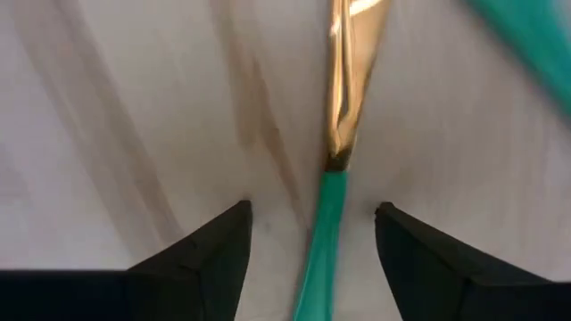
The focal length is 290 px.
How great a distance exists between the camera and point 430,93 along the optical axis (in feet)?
0.331

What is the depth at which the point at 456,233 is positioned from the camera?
118 millimetres

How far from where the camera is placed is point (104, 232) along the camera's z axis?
0.365 feet

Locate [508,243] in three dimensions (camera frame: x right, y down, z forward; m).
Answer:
(0.093, 0.034, 0.120)

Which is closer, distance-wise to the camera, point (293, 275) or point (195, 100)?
point (195, 100)

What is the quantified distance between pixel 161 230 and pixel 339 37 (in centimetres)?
9.6

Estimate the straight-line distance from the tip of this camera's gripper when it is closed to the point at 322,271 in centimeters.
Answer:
3.0

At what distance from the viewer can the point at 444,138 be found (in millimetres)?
106

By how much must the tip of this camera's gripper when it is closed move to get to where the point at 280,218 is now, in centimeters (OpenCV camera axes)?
(-1.3, 0.3, 0.4)

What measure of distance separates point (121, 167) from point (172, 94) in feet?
0.109

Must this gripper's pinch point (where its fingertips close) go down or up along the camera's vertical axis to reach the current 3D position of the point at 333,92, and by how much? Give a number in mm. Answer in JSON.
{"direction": "up", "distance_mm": 42}

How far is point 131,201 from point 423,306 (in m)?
0.103

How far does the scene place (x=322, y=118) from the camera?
102 millimetres

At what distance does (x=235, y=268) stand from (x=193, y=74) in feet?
0.208

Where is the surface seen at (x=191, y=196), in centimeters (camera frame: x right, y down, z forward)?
(-3.6, 1.3, 10.9)

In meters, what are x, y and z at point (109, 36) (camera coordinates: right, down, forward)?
(-0.057, -0.040, 0.091)

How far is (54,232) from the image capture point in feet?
0.363

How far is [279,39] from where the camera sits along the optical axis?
0.094 meters

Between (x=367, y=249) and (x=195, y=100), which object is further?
(x=367, y=249)

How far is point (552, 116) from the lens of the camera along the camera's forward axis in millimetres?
105

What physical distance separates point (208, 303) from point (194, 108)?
0.064 m

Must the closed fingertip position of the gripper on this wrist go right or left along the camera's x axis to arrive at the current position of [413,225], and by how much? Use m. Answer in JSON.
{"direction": "right", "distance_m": 0.026}

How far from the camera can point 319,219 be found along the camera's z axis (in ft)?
0.373

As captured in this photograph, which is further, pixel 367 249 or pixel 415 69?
pixel 367 249

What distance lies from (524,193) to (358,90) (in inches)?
3.16
